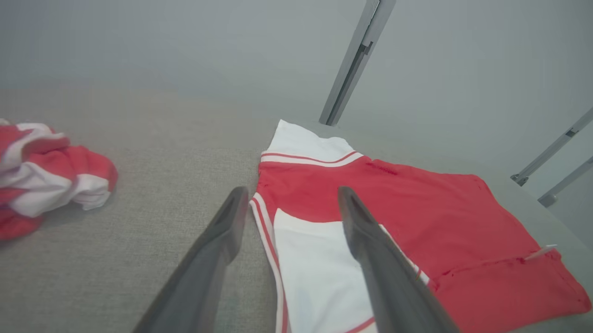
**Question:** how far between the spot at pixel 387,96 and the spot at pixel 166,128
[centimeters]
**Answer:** 64.2 centimeters.

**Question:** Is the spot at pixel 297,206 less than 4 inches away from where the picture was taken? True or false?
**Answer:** False.

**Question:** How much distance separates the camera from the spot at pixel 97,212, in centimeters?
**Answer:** 17.1 centimeters.

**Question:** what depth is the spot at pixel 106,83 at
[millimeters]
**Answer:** 320 millimeters.

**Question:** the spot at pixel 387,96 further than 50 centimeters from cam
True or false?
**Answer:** True.

